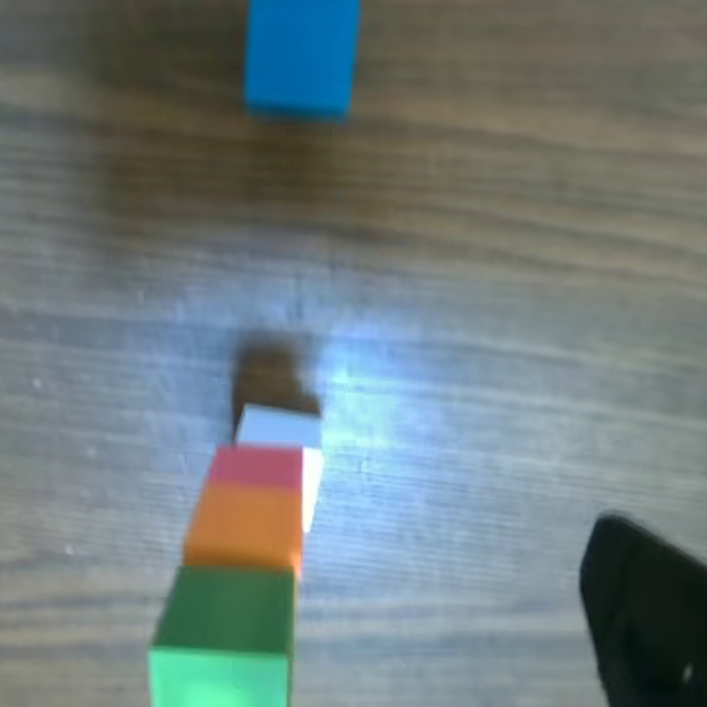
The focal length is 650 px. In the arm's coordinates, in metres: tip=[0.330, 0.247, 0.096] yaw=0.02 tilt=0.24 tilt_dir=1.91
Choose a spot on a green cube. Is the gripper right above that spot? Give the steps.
Green cube: at (222, 647)
Spot straight below the gripper: (298, 363)
Gap right in the picture: about -0.009 m
Gap up in the picture: about -0.028 m
Picture right, in the arm's axes = (cos(yaw), sin(yaw)) = (cos(0.02), sin(0.02)) = (1.000, 0.020)
Picture up, in the arm's axes = (-sin(yaw), cos(yaw)) = (-0.020, 1.000)
Move = gap right * picture right + gap up * picture up = -0.009 * (1.000, 0.020) + (-0.028) * (-0.020, 1.000) = (-0.008, -0.028) m
Target = tip + move = (0.330, 0.247) + (-0.008, -0.028) = (0.322, 0.219) m
Distance to move = sqrt((-0.008)^2 + (-0.028)^2) = 0.029 m
Lined up (within 0.02 m)? 0.029 >= 0.02, so no
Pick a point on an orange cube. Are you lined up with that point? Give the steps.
Orange cube: at (244, 533)
Spot straight below the gripper: (298, 363)
Gap right in the picture: about -0.008 m
Gap up in the picture: about -0.021 m
Picture right, in the arm's axes = (cos(yaw), sin(yaw)) = (cos(0.02), sin(0.02)) = (1.000, 0.020)
Picture up, in the arm's axes = (-sin(yaw), cos(yaw)) = (-0.020, 1.000)
Move = gap right * picture right + gap up * picture up = -0.008 * (1.000, 0.020) + (-0.021) * (-0.020, 1.000) = (-0.008, -0.021) m
Target = tip + move = (0.330, 0.247) + (-0.008, -0.021) = (0.322, 0.226) m
Distance to move = sqrt((-0.008)^2 + (-0.021)^2) = 0.022 m
Lined up (within 0.02 m)? 0.022 >= 0.02, so no
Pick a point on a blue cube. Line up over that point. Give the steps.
Blue cube: at (301, 30)
Spot straight below the gripper: (298, 363)
Gap right in the picture: about -0.001 m
Gap up in the picture: about 0.091 m
Picture right, in the arm's axes = (cos(yaw), sin(yaw)) = (cos(0.02), sin(0.02)) = (1.000, 0.020)
Picture up, in the arm's axes = (-sin(yaw), cos(yaw)) = (-0.020, 1.000)
Move = gap right * picture right + gap up * picture up = -0.001 * (1.000, 0.020) + 0.091 * (-0.020, 1.000) = (-0.003, 0.091) m
Target = tip + move = (0.330, 0.247) + (-0.003, 0.091) = (0.327, 0.338) m
Distance to move = sqrt((-0.003)^2 + 0.091^2) = 0.091 m
Lined up already (within 0.02 m)? 0.091 >= 0.02, so no
